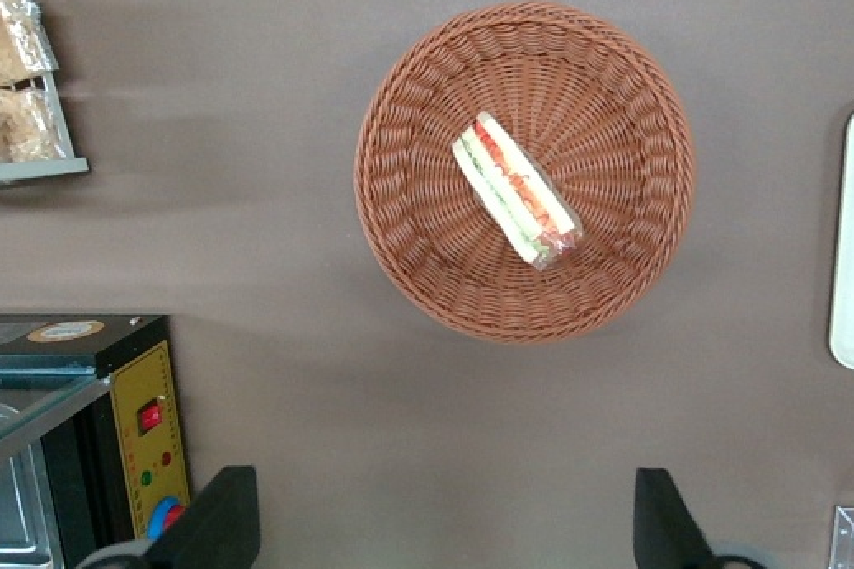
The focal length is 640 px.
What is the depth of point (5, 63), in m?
0.557
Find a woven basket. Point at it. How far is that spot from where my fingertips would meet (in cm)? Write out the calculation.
Where the fingertips would meet: at (451, 477), depth ≈ 16.3 cm
Woven basket: at (572, 89), depth ≈ 57.4 cm
Forward = object depth − fingertip depth = 57.4 − 16.3 = 41.1 cm
Right of the fingertips ≈ 7.8 cm
Down from the fingertips ≈ -21.7 cm
Straight-line distance = √(forward² + right² + down²) = √(41.1² + 7.8² + (-21.7)²) = 47.1 cm
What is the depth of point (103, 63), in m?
0.594
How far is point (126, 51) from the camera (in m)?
0.591
